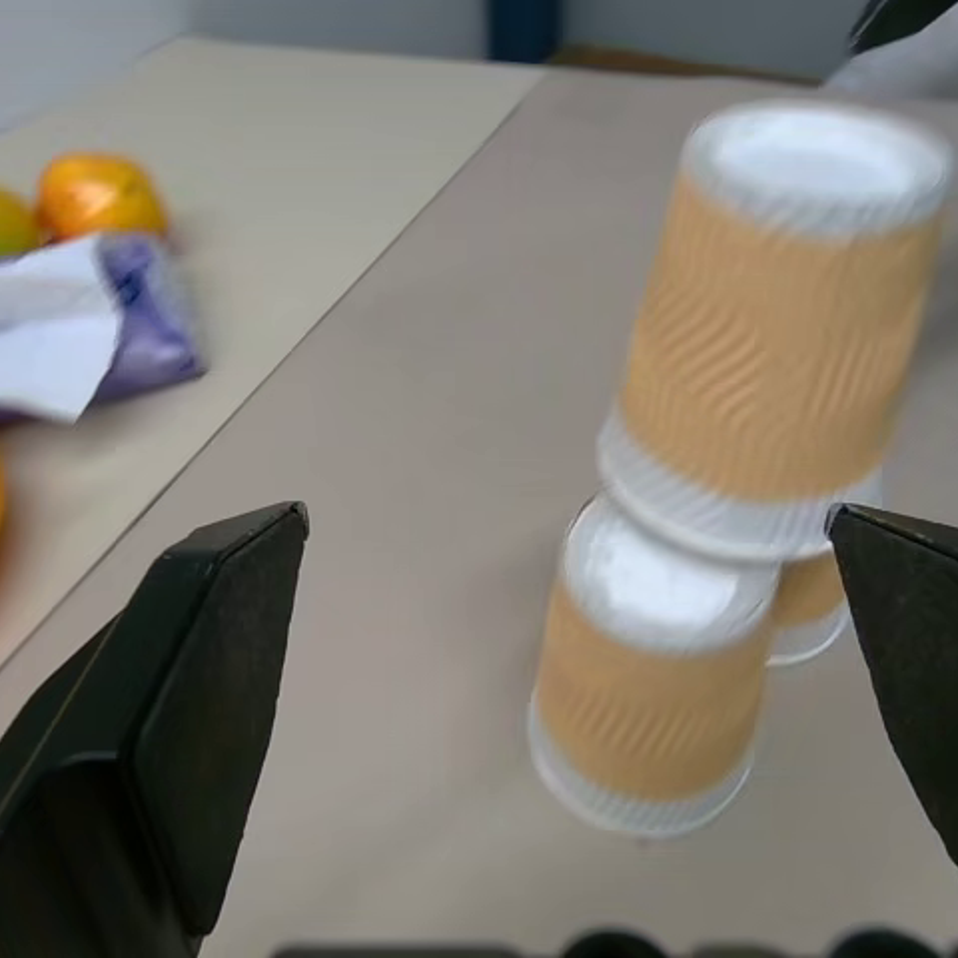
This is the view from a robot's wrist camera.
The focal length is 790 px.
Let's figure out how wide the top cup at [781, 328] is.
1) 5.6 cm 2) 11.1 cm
1
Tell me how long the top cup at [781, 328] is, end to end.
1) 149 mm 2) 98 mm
2
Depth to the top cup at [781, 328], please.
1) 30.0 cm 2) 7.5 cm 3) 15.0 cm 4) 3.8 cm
3
